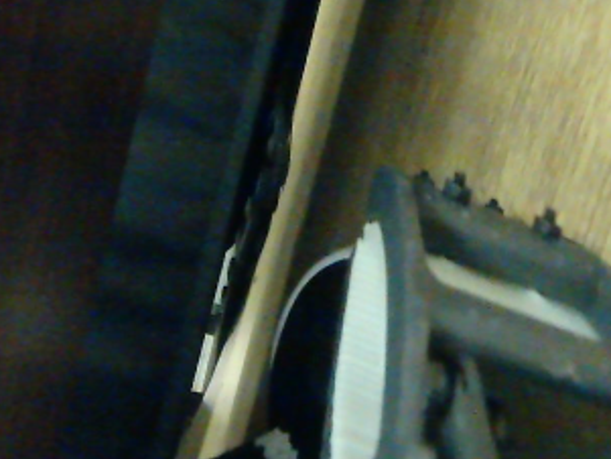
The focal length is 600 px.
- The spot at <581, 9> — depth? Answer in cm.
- 9.0 cm.
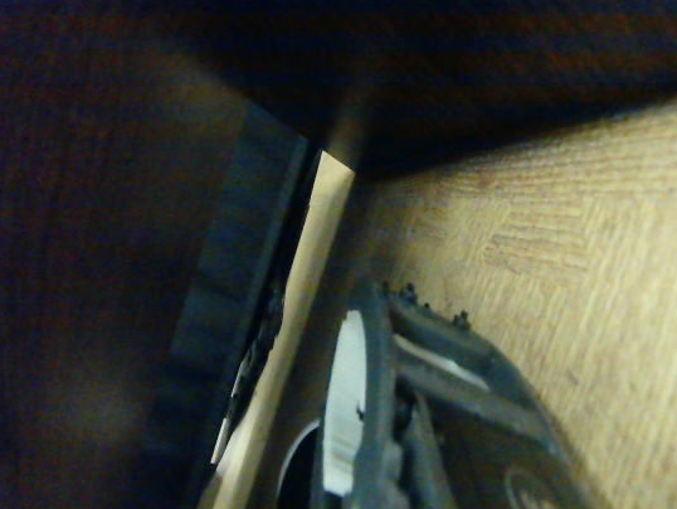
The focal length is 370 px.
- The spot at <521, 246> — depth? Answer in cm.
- 9.6 cm.
